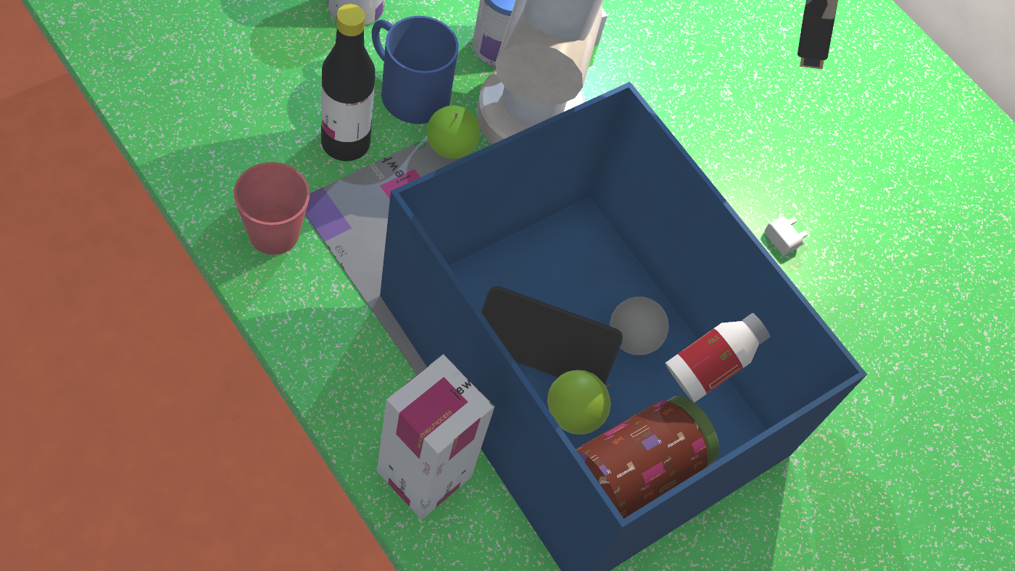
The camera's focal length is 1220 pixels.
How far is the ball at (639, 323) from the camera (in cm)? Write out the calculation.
Real size ≈ 6.5 cm
Edges: (628, 298), (652, 351)
Size in the image = √((652 - 628)² + (351 - 298)²) = 58 px
Depth = focal length × real size / size in the image = 1220 × 6.5 / 58 = 136.7 cm
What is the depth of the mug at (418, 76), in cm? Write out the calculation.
Real size ≈ 13.0 cm
Edges: (412, 16), (424, 122)
Size in the image = √((424 - 412)² + (122 - 16)²) = 107 px
Depth = focal length × real size / size in the image = 1220 × 13.0 / 107 = 148.2 cm
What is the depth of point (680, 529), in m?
1.320
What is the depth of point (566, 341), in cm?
136.1
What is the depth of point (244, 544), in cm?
213.1
